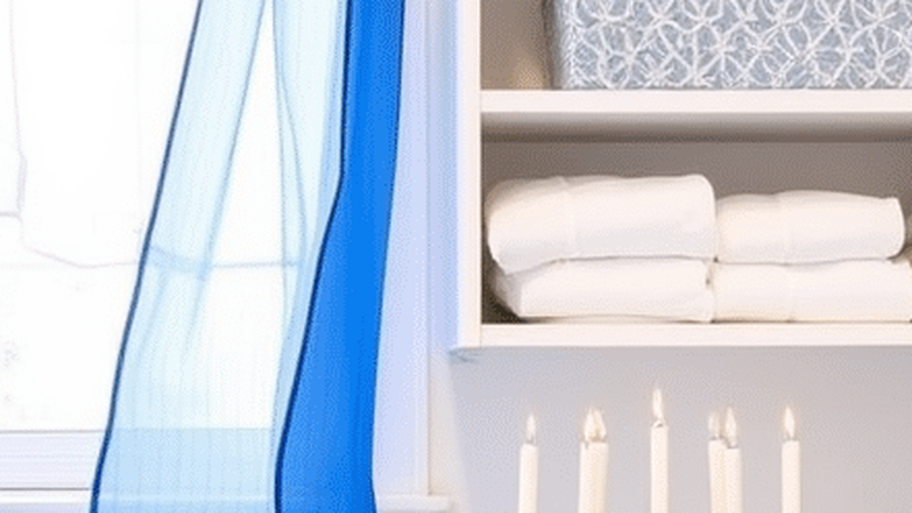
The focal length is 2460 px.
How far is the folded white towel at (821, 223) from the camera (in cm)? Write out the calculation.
Edge pixels: (716, 227), (904, 227)
Actual span ≈ 18.3 cm
Span in pixels = 904 - 716 = 188 px
Distance = focal length * actual span / span in pixels = 2460 * 18.3 / 188 = 239.5 cm
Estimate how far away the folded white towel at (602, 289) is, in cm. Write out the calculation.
Edge pixels: (492, 289), (711, 289)
Actual span ≈ 21.1 cm
Span in pixels = 711 - 492 = 219 px
Distance = focal length * actual span / span in pixels = 2460 * 21.1 / 219 = 237.0 cm
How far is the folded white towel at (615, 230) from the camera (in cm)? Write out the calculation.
Edge pixels: (485, 228), (715, 214)
Actual span ≈ 22.2 cm
Span in pixels = sqrt((715 - 485)^2 + (228 - 214)^2) = 230 px
Distance = focal length * actual span / span in pixels = 2460 * 22.2 / 230 = 237.4 cm
